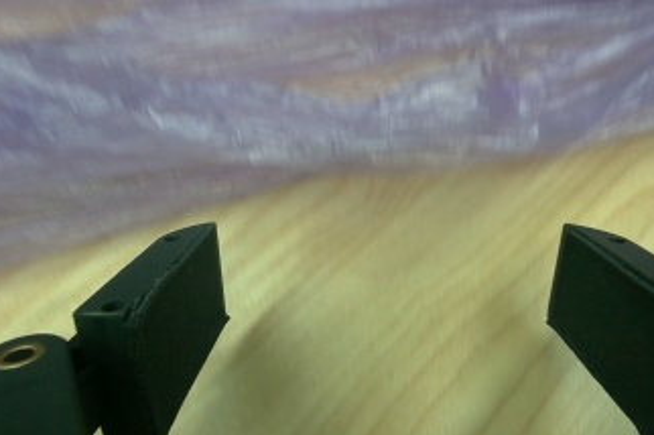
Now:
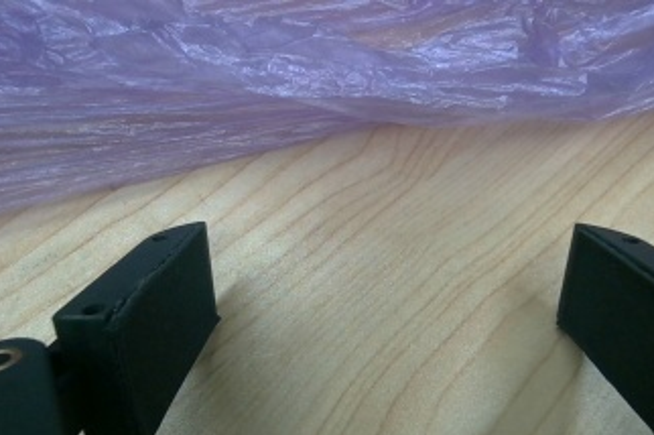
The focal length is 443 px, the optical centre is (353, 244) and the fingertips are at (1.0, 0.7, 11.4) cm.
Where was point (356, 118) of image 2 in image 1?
[326, 169]
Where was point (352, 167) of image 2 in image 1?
[328, 208]
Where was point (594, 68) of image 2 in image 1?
[554, 103]
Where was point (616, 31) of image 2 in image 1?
[575, 66]
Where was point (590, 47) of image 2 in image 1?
[549, 85]
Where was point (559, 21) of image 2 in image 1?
[519, 60]
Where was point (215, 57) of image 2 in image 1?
[190, 127]
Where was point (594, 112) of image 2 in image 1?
[556, 146]
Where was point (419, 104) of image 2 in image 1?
[381, 159]
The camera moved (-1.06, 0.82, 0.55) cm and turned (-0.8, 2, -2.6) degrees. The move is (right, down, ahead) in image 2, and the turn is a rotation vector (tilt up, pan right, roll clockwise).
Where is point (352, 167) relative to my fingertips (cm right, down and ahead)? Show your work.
Same point in image 1: (328, 208)
Lens distortion: small
With the camera's turn undone = (328, 208) rotated by (0.8, -2, 2.6) degrees = (314, 200)
Parallax in x = 314 − 352 = -38 px
Pixels from centre = 314 − 353 = -39 px
Depth = (focal length × move right − pixels from centre × move ahead) / parallax = (443 × (-1.06) − (-39) × 0.55) / (-38) = (-469.58 − (-21.45)) / (-38) = -448.13 / (-38) = 11.8 cm
Right of the camera = (x − centre x) × depth / focal length = (352 − 353) × 11.8 / 443 = 0.0 cm
Down from the camera = (y − centre y) × depth / focal length = (167 − 244) × 11.8 / 443 = -2.1 cm
Offset = (right, down, depth) − fingertips = (0.0, -2.1, 11.8) − (1.0, 0.7, 11.4) = (-1.0, -2.8, 0.4) cm
Between the fingers? no
